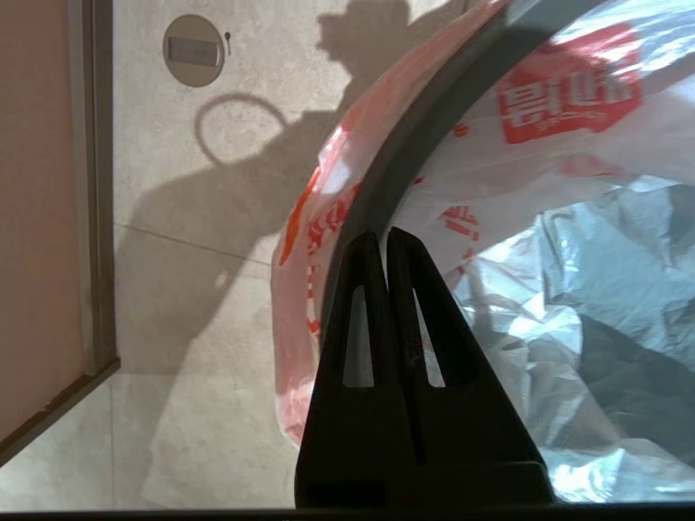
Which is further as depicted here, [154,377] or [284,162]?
[154,377]

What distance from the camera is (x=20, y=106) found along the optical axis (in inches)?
14.42

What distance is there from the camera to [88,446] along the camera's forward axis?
0.63 meters

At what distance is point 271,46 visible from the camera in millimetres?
413

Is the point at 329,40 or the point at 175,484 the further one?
the point at 175,484

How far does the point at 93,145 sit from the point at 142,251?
120 millimetres

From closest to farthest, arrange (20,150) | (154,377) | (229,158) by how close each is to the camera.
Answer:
(20,150)
(229,158)
(154,377)

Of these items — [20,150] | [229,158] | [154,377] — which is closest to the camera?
[20,150]

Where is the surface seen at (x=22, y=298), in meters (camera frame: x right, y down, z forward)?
(-0.296, 0.035, 0.413)

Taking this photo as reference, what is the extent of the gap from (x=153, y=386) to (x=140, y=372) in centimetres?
2.3

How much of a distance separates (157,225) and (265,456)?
0.30 meters

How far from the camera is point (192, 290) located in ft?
1.67

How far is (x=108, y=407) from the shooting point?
0.60 meters

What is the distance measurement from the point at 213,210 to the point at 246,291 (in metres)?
0.09

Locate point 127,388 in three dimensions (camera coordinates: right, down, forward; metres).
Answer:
(-0.280, 0.163, 0.580)

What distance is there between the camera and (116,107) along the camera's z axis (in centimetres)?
45.9

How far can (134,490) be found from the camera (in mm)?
637

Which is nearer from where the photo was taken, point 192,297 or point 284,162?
point 284,162

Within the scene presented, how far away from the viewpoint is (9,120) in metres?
0.36

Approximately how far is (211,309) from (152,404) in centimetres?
17.3

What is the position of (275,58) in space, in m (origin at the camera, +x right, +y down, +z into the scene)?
(-0.065, -0.180, 0.415)

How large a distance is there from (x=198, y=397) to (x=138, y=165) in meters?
0.28

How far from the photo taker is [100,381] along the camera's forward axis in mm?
542
